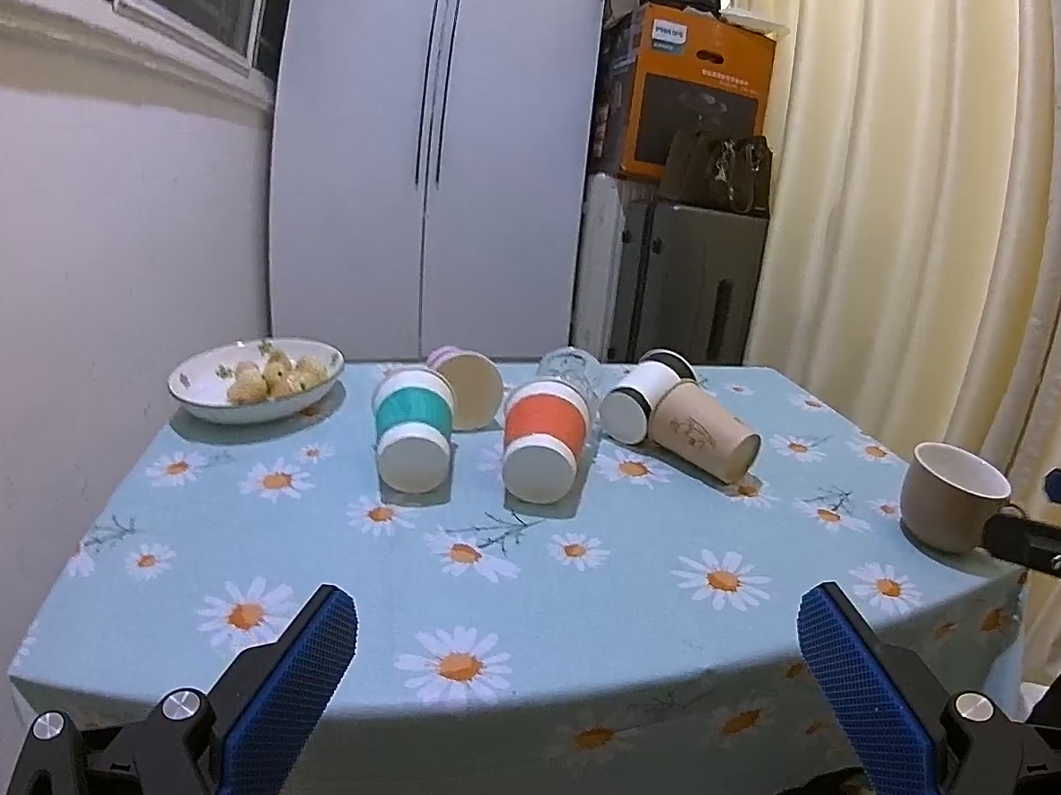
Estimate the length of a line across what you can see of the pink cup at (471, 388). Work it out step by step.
Physical span ~ 8.5 cm
Endpoints: (452, 346), (489, 427)
Span in the image = sqrt((489 - 452)**2 + (427 - 346)**2) = 89 px
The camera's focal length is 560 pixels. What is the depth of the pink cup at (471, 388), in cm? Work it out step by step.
Depth = focal length * physical span / span in the image = 560 * 8.5 / 89 = 53.5 cm
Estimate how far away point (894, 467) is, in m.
0.55
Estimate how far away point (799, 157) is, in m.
1.24
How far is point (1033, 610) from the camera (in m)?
0.73
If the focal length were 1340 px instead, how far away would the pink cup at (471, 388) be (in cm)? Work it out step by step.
Depth = focal length * physical span / span in the image = 1340 * 8.5 / 89 = 128.0 cm
